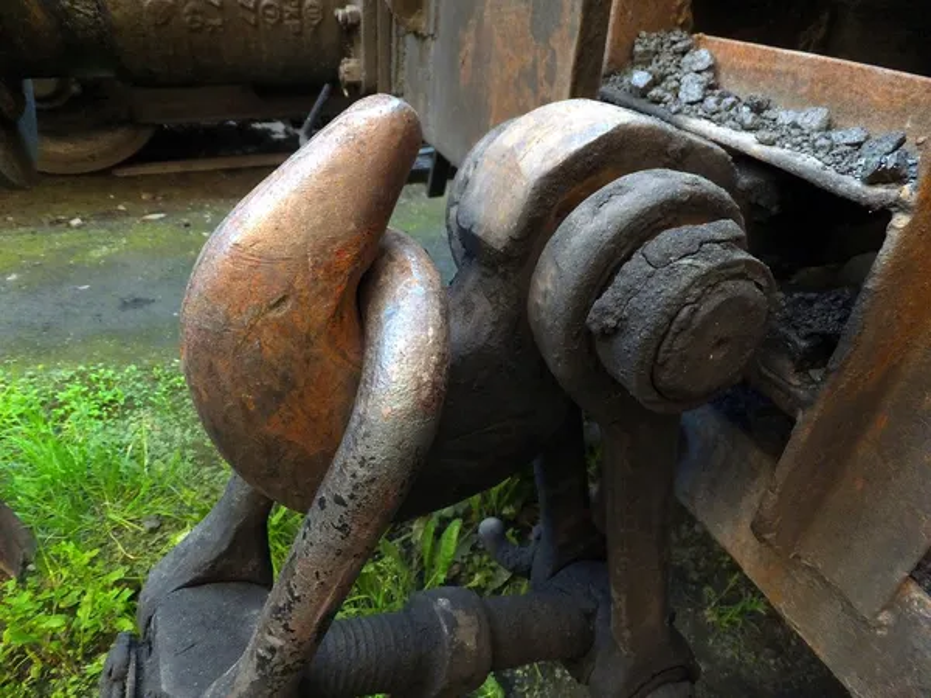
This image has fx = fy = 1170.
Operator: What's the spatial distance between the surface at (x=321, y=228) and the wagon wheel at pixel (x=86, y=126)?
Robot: Roughly 3.66m.
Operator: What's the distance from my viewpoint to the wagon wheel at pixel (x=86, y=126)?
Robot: Roughly 4.74m.
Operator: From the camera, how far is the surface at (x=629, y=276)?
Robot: Roughly 1.48m.
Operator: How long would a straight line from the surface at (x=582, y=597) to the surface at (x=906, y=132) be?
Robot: Roughly 0.90m.
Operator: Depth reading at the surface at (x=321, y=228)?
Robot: Roughly 1.42m.
